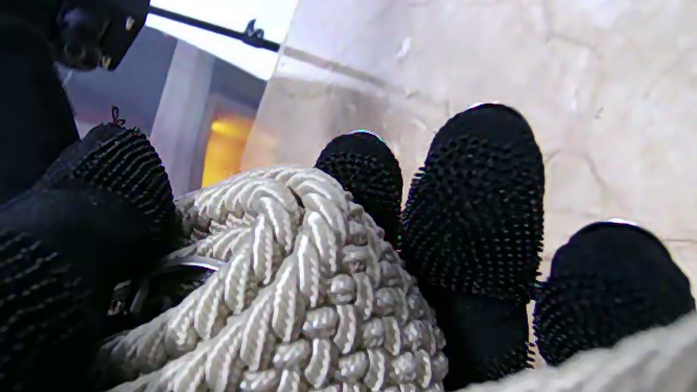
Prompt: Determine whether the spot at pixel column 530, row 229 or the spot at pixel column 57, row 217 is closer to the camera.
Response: The spot at pixel column 57, row 217 is the nearer one.

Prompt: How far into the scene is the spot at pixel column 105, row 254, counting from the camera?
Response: 75mm from the camera.

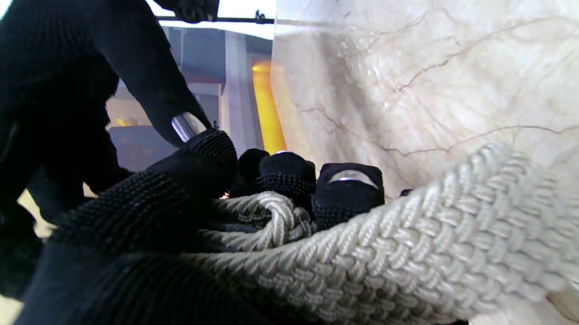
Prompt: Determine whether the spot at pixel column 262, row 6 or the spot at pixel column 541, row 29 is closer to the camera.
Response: The spot at pixel column 541, row 29 is the nearer one.

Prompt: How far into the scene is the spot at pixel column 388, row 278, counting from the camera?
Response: 62mm from the camera.

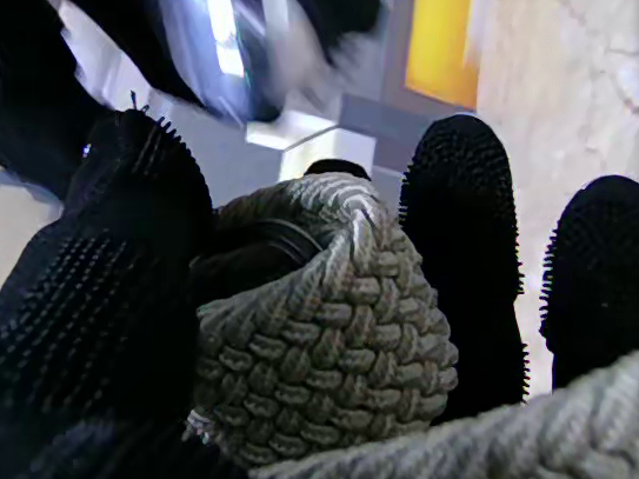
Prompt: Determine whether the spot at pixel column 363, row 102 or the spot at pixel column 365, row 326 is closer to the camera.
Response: The spot at pixel column 365, row 326 is the nearer one.

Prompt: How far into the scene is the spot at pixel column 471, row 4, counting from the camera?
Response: 555mm from the camera.

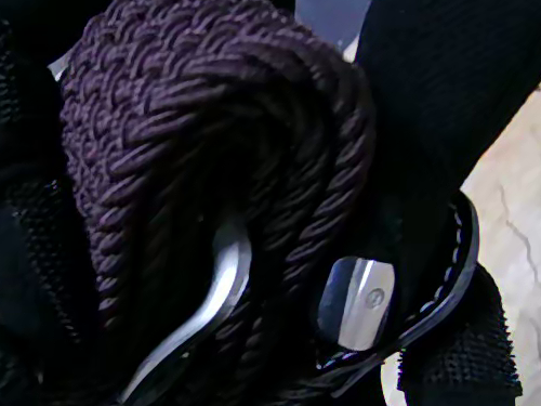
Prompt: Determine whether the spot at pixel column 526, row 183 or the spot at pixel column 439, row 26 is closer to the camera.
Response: The spot at pixel column 439, row 26 is the nearer one.

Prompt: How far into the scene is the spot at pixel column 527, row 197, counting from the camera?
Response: 498mm from the camera.

